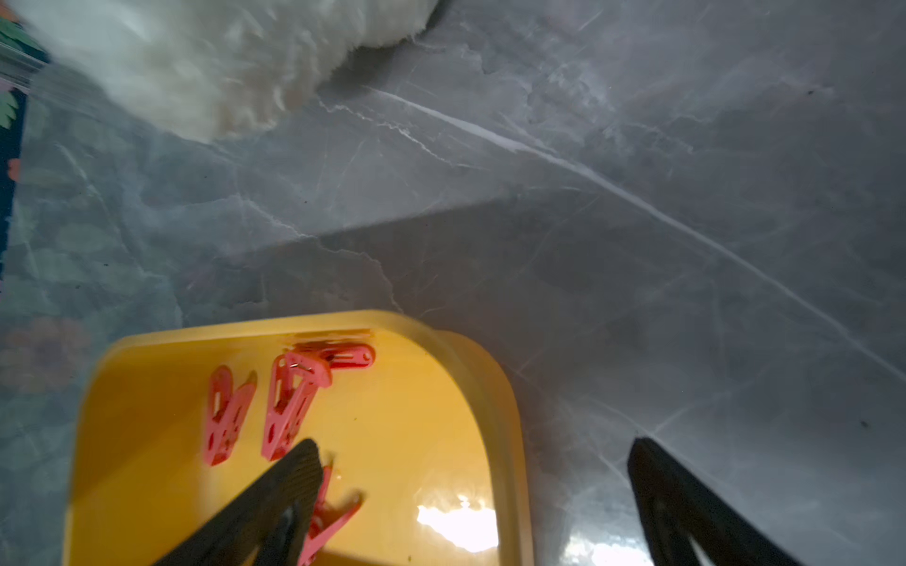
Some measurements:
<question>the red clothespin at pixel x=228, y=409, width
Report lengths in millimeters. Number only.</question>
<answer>26</answer>
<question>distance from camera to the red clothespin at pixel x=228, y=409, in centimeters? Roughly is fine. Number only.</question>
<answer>21</answer>
